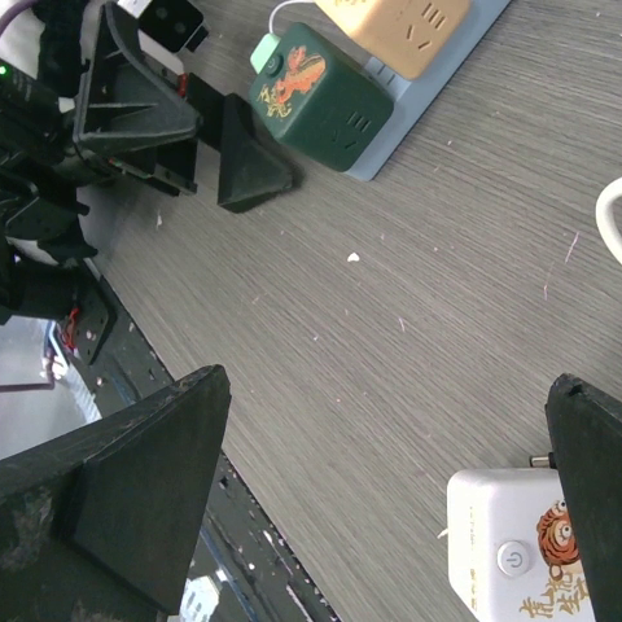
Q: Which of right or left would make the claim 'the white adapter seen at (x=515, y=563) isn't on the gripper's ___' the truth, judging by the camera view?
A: left
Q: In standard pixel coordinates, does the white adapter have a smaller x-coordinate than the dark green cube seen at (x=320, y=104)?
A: no
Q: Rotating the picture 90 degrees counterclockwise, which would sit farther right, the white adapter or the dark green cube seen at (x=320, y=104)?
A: the white adapter
